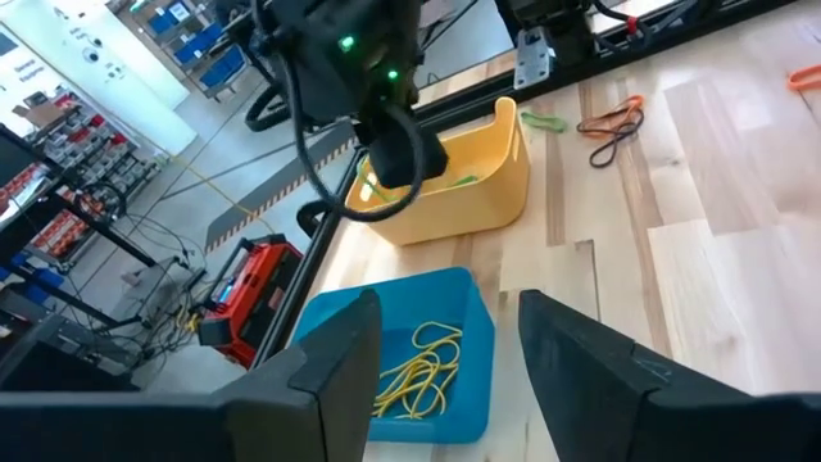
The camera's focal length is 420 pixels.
Where does the yellow basket at pixel (475, 205) sit, left or right, with respect to the gripper?
Answer: right
Does the blue basket at pixel (434, 295) lie closer than 400 mm to the tips of the claw? (Y/N)
Answer: Y
how much further does the gripper need to advance to be level with the yellow basket at pixel (475, 205)
(Unit: millimeters) No need to be exact.
Answer: 303
